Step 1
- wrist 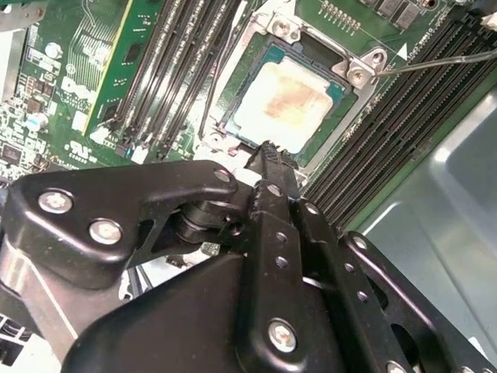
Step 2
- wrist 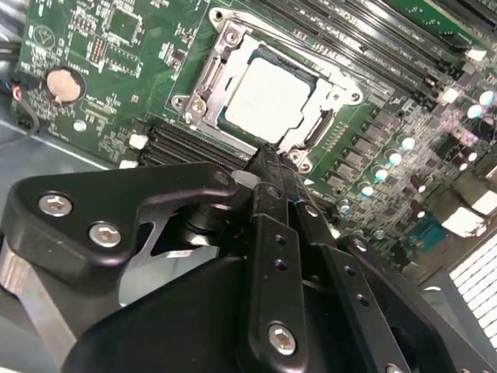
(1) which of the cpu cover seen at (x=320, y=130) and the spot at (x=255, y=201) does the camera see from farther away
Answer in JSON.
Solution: {"answer": "cpu cover seen at (x=320, y=130)"}
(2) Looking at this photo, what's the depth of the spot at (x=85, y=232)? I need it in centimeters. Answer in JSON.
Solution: {"answer_cm": 6.8}
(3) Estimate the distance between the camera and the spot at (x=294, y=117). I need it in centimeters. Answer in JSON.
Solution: {"answer_cm": 21.3}
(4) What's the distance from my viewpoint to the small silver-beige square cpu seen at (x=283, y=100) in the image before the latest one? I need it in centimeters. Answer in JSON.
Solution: {"answer_cm": 18.4}
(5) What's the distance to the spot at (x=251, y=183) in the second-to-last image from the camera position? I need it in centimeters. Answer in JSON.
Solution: {"answer_cm": 13.4}
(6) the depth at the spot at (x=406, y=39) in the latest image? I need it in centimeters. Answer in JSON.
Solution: {"answer_cm": 19.1}
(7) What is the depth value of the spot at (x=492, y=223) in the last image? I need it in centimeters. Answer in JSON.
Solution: {"answer_cm": 22.2}
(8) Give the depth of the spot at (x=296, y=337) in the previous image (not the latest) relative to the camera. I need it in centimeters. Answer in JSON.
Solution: {"answer_cm": 6.3}
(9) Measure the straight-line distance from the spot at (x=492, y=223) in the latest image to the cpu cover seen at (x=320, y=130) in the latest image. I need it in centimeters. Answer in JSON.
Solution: {"answer_cm": 12.6}
